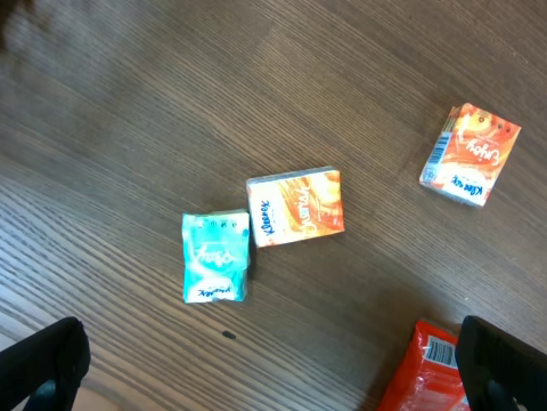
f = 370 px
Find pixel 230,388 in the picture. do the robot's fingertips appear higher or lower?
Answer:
higher
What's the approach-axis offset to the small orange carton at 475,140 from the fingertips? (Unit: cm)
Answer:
22.1 centimeters
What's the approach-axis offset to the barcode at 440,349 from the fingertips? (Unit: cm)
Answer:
16.7 centimeters
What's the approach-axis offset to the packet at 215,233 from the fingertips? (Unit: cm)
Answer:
16.7 centimeters
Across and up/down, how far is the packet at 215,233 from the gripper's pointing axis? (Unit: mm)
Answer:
42 millimeters left and 67 millimeters down
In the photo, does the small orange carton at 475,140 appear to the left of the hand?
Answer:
no
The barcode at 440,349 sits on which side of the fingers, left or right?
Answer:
right
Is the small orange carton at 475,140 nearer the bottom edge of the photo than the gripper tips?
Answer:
no
